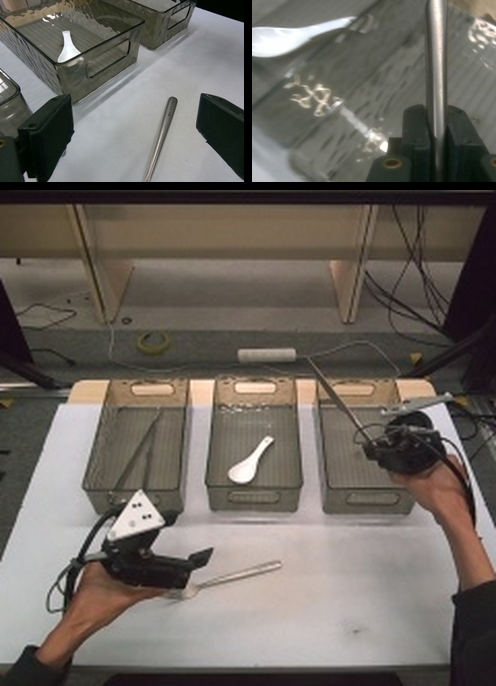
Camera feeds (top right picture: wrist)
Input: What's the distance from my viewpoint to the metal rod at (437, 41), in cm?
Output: It's roughly 8 cm from the lens.
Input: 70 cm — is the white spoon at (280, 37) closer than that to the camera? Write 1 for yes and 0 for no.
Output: 1
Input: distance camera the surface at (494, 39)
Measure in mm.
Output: 274 mm or so.
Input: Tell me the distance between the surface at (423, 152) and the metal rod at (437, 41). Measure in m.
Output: Close to 0.04 m.
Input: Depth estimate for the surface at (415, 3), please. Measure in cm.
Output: Around 26 cm.
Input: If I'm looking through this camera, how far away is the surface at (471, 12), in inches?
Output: Looks like 11 in.
